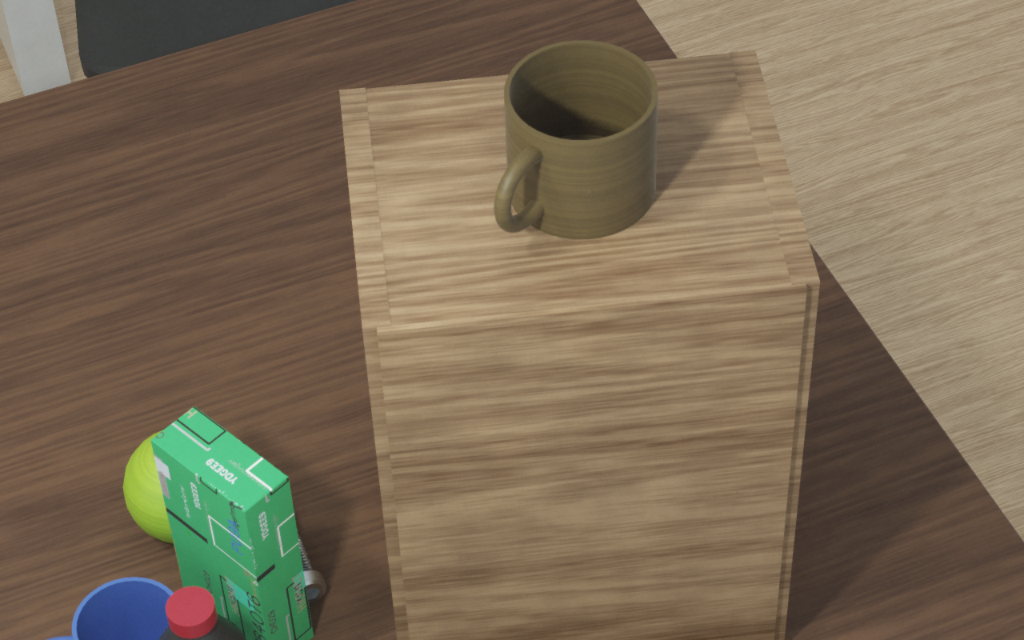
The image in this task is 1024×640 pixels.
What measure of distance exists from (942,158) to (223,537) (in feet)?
5.520

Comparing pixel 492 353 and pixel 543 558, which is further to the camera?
pixel 543 558

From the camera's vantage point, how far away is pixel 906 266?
2870mm

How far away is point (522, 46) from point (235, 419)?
46.6 cm

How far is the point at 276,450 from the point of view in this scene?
5.688ft

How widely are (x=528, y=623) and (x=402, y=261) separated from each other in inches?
12.09

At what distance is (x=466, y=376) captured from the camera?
135.6 cm

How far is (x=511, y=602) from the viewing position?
1.523 m

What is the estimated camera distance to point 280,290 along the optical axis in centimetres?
184.3

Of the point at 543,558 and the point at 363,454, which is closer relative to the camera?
the point at 543,558

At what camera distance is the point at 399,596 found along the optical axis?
1511 millimetres

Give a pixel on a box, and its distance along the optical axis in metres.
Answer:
(234,528), 1.501 metres

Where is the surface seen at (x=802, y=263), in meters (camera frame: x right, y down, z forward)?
(0.166, -0.032, 1.345)

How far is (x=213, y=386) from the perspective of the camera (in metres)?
1.778

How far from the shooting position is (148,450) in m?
1.643

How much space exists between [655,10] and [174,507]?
5.873ft

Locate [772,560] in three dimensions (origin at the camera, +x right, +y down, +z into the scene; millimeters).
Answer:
(168, 155, 1522)

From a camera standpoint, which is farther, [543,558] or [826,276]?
[826,276]
